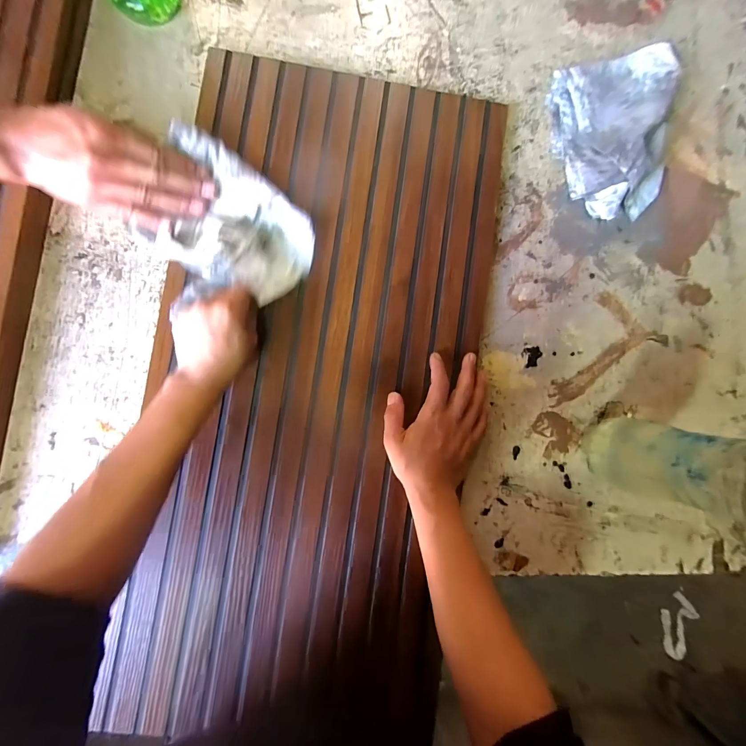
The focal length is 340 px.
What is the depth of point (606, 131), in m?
0.404
